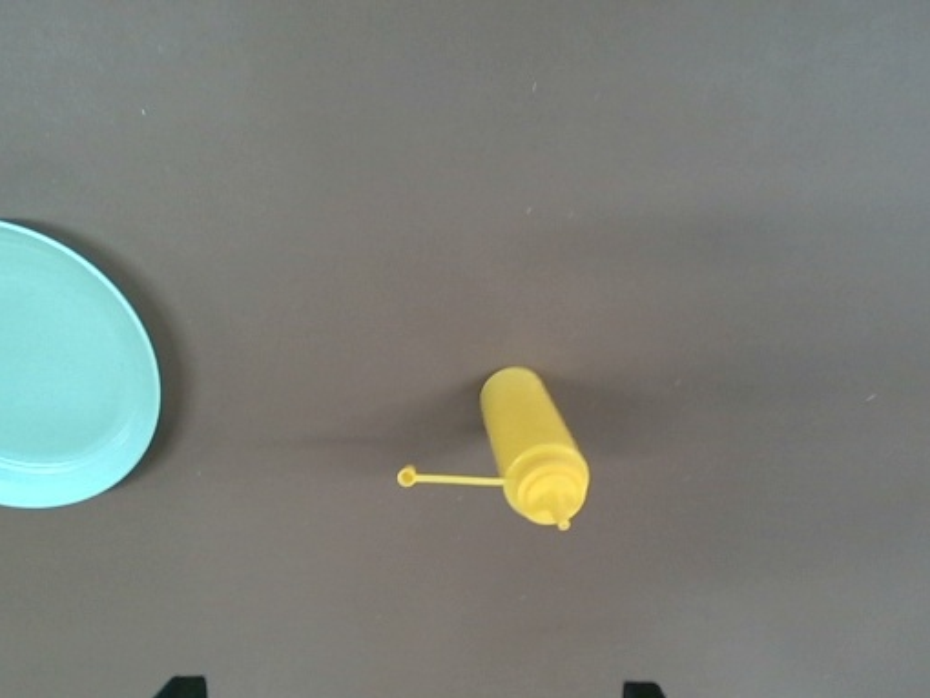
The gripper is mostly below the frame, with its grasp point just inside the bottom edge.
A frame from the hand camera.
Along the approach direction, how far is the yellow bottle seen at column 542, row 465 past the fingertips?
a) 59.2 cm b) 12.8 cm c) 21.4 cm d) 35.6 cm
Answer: c
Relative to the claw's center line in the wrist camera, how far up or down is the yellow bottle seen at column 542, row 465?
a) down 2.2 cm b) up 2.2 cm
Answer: b
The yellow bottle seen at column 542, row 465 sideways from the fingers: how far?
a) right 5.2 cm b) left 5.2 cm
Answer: a
